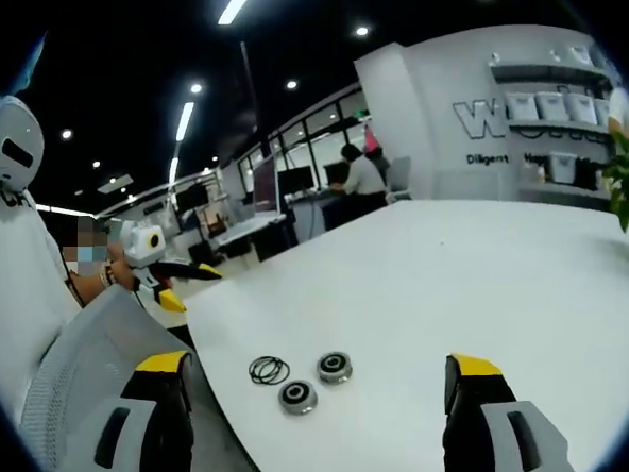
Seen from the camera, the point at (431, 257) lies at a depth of 463 mm.
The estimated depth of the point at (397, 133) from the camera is 2242 mm.
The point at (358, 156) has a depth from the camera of 2163 mm.
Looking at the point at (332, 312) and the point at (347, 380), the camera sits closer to the point at (347, 380).
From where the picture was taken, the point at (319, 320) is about 355 mm away.
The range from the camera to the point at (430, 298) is 328 mm.
